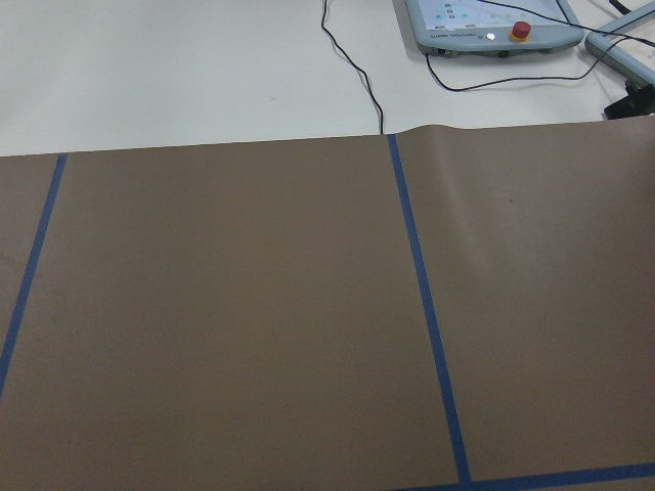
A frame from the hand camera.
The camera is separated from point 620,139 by 23.3 inches.
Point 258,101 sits 30.6 inches from the camera.
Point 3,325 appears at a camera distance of 18.0 inches.
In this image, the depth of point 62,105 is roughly 30.2 inches.
